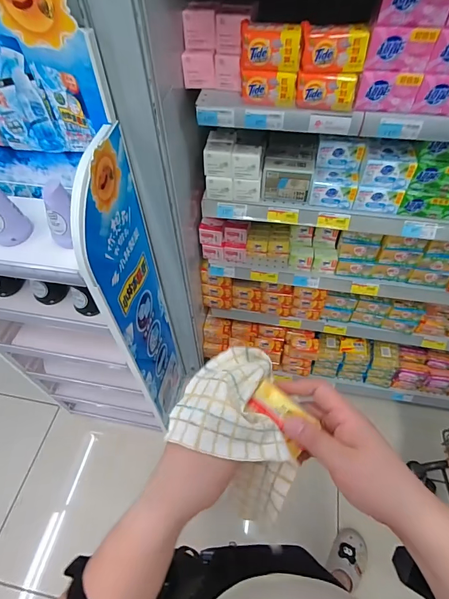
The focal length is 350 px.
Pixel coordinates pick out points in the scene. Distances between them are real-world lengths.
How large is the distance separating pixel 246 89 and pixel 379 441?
676mm

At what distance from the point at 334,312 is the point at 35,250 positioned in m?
0.950

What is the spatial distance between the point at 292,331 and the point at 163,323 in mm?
528

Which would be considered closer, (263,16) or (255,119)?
(255,119)

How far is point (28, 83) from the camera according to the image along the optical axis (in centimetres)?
59.2

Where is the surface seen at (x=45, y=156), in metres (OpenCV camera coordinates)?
(-0.371, -0.296, 0.716)

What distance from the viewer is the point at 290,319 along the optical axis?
1.284 metres

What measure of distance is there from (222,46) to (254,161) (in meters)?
0.235

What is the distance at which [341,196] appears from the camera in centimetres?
86.3

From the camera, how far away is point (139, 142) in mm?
681

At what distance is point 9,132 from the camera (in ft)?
2.220

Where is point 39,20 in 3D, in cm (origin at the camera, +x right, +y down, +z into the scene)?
(-27.7, -41.9, 51.7)

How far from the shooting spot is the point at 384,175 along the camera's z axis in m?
0.804

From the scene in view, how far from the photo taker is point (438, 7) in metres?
0.567

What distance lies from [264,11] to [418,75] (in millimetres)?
578

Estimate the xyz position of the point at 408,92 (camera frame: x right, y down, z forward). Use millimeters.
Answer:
(347, -390, 654)

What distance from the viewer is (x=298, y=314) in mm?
1263

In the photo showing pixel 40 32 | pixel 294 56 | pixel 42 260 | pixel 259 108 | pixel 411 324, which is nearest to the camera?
pixel 40 32

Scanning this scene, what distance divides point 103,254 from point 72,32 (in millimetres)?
346

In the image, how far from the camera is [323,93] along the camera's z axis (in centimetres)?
66.8

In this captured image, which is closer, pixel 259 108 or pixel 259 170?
pixel 259 108

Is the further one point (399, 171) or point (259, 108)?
point (399, 171)

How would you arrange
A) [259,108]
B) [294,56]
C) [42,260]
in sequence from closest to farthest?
[294,56] → [259,108] → [42,260]
